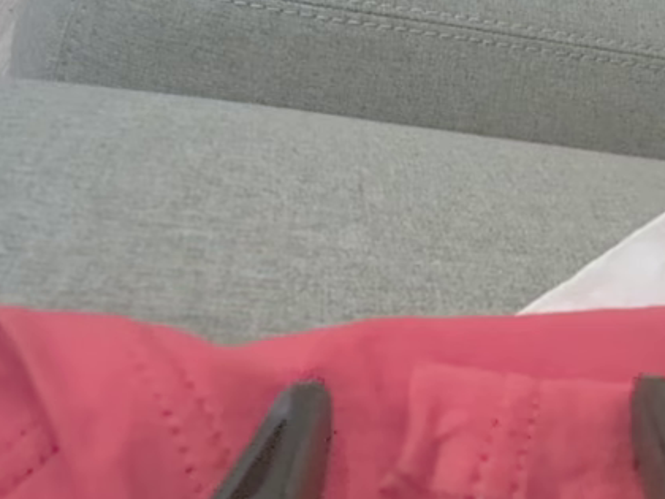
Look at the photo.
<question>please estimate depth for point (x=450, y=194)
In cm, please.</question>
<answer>Approx. 17.7 cm.</answer>
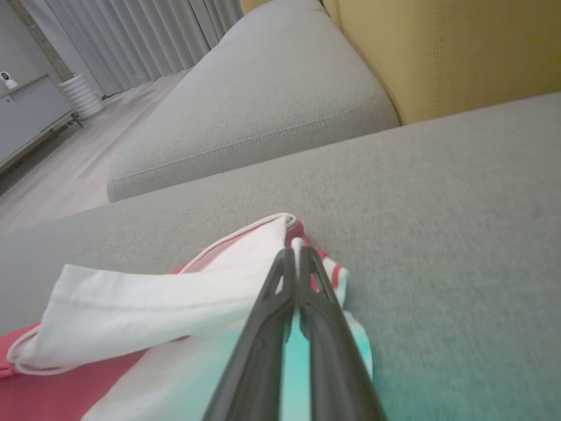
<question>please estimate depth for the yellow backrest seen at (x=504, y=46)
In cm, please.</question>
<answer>Approx. 32.0 cm.</answer>
